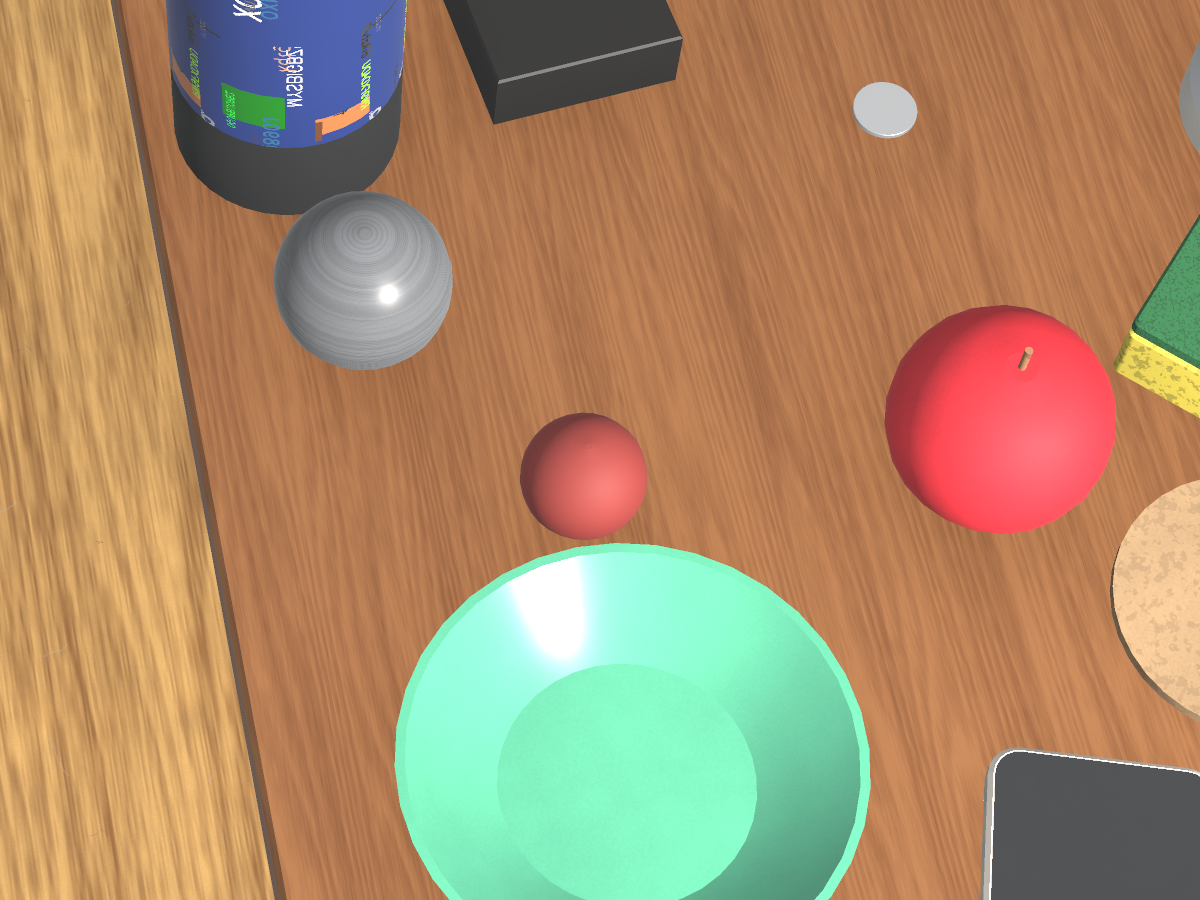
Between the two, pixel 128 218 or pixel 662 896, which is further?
pixel 128 218

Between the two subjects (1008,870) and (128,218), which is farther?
(128,218)

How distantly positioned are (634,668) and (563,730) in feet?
0.100

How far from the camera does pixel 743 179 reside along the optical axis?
102.3 centimetres

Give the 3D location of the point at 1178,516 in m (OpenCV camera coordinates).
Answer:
(0.186, 0.021, 0.972)

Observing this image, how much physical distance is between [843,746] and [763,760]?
27 millimetres

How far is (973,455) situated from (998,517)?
25 millimetres

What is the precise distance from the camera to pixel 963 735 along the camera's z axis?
36.74 inches

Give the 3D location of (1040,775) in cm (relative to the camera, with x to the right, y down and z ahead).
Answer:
(13.4, 9.9, 92.0)

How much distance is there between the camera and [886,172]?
1.030 m

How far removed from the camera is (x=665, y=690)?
92.7 centimetres

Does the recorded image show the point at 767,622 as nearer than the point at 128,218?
Yes

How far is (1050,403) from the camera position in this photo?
91.7cm

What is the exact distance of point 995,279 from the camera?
101.3cm

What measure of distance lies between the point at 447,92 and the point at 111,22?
36.97 inches

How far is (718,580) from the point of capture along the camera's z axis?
0.925m

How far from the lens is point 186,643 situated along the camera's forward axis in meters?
1.722
